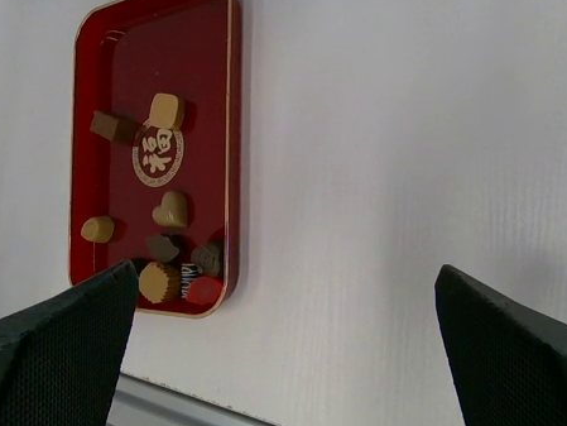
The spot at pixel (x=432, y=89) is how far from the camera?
That's 27.0 centimeters.
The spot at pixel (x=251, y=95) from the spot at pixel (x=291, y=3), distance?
My estimate is 6.5 centimeters.
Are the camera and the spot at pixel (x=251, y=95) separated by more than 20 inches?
No
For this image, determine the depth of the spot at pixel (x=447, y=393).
That's 25.9 centimeters.
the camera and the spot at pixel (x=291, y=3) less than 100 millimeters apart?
No
